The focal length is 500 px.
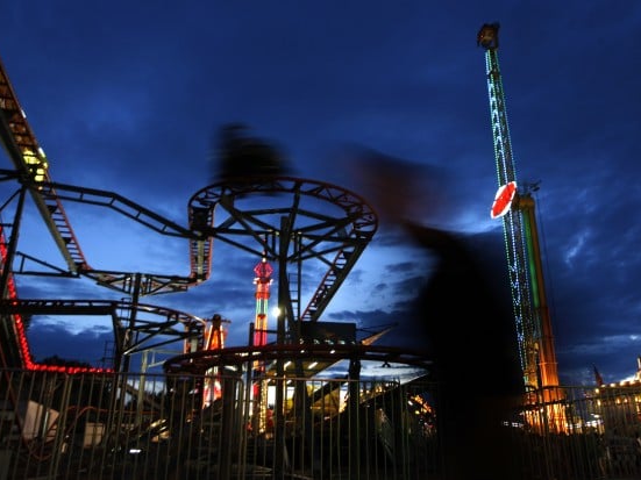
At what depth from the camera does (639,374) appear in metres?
42.0

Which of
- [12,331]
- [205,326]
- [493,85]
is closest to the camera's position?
[12,331]

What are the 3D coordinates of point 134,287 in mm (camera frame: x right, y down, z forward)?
(-11720, 3005, 32047)

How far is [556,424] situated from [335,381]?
4.30m

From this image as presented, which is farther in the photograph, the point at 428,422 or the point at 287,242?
the point at 287,242

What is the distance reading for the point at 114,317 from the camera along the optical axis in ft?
71.6

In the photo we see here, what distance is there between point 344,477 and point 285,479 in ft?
4.75

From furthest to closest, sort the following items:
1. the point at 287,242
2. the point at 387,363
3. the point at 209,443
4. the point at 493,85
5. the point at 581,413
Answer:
the point at 493,85 → the point at 287,242 → the point at 387,363 → the point at 581,413 → the point at 209,443

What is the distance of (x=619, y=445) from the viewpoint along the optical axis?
889cm

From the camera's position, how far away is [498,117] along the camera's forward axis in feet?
175

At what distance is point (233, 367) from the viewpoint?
13.2m

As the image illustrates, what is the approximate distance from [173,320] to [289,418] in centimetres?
1439

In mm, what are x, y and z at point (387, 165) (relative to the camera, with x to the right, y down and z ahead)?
(741, -816, 5503)

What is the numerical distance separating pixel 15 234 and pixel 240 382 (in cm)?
1595

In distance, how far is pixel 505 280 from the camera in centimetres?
484

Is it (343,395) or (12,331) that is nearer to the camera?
(343,395)

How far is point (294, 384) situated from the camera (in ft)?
31.4

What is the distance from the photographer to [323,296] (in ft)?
73.9

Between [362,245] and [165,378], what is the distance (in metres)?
12.6

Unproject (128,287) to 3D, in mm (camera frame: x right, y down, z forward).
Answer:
(-12479, 3102, 33098)

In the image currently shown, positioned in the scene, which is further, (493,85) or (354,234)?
(493,85)

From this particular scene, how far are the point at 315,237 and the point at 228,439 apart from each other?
1172 cm
